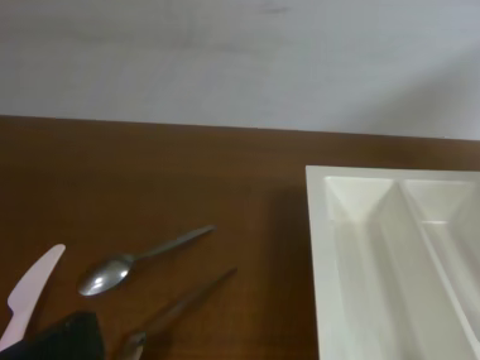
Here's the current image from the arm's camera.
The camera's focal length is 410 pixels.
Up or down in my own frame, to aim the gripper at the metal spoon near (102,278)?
Move the gripper down.
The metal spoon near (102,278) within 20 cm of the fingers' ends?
no
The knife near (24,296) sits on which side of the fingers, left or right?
Left.
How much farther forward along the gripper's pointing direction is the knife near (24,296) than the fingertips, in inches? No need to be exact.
The knife near (24,296): 7 in.
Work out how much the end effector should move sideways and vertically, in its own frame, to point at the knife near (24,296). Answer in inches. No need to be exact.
It's 8 in to the left and 6 in down.
